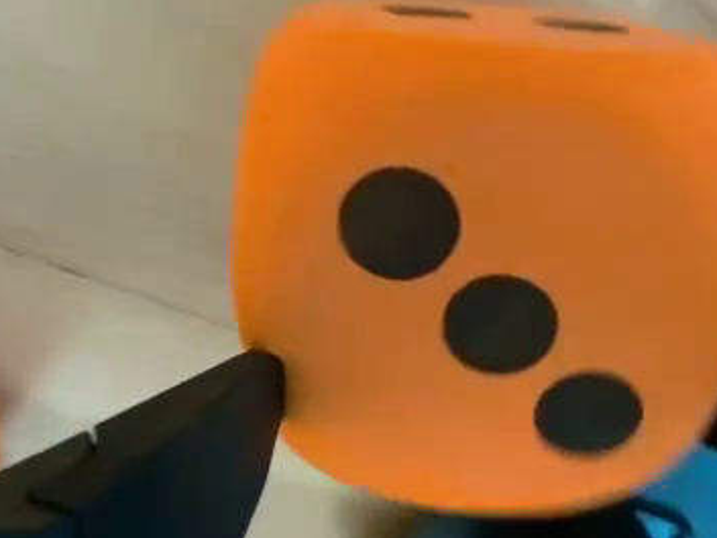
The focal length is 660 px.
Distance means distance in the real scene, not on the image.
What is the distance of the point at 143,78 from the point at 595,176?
4.15 inches

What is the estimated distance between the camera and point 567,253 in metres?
0.094

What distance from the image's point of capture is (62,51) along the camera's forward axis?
15.0 centimetres

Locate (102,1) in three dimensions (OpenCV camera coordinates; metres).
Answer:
(-0.052, -0.055, 0.145)

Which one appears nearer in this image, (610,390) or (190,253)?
(610,390)

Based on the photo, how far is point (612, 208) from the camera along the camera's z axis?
9.1 centimetres

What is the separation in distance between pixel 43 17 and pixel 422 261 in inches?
3.97

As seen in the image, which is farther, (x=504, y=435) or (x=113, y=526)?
(x=504, y=435)

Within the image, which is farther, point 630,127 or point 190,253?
point 190,253

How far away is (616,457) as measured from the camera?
0.343 feet

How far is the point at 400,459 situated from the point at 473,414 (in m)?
0.015

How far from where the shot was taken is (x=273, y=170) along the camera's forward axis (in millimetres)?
100

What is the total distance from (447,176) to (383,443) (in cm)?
4.5

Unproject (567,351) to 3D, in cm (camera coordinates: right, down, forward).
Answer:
(3.2, 1.3, 9.9)

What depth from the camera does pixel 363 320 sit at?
0.339 ft

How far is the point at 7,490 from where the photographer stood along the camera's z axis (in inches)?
2.69

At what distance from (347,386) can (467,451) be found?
2.2 centimetres

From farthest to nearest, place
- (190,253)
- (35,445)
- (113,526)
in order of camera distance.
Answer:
(35,445) → (190,253) → (113,526)

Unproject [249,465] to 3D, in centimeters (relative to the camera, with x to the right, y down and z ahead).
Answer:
(-1.5, 2.8, 9.7)

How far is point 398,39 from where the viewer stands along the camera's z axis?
0.299 ft

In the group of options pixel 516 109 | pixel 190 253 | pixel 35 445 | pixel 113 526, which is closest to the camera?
pixel 113 526

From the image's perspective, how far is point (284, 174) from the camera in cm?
9.9
